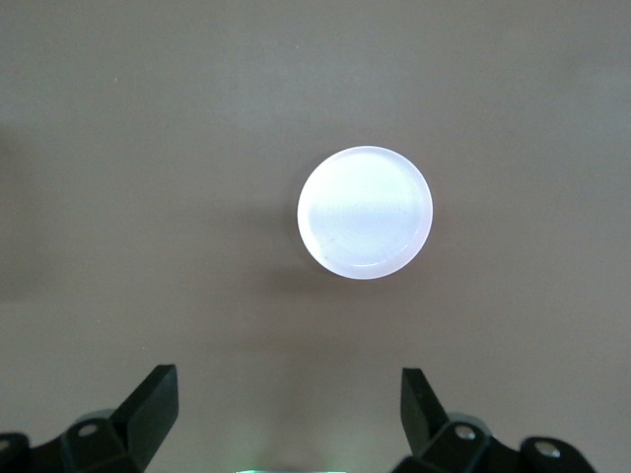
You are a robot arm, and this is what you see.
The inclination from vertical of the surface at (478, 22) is 90 deg.
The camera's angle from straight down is 13 deg.
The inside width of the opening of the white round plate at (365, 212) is 7 in.
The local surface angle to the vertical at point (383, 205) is 89 deg.
